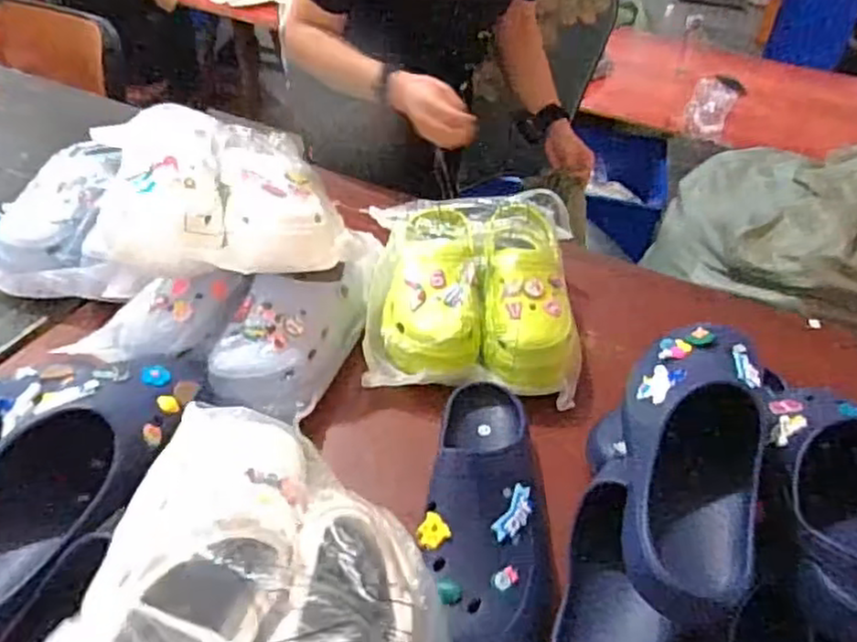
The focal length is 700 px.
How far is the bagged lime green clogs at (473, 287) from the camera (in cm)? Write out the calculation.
Opposite edges: (361, 343), (581, 342)
Physical size: about 27.3 cm
Apparent size = sqrt((581 - 361)^2 + (343 - 342)^2) = 220 px
Distance from the camera = focal length * physical size / apparent size = 700 * 27.3 / 220 = 86.9 cm
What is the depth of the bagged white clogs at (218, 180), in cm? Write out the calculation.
Opposite edges: (97, 222), (343, 222)
Physical size: about 28.4 cm
Apparent size = 343 - 97 = 246 px
Distance from the camera = focal length * physical size / apparent size = 700 * 28.4 / 246 = 80.8 cm
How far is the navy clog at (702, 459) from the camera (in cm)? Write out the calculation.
Opposite edges: (693, 325), (693, 628)
Physical size: about 24.0 cm
Apparent size = 628 - 325 = 303 px
Distance from the camera = focal length * physical size / apparent size = 700 * 24.0 / 303 = 55.4 cm
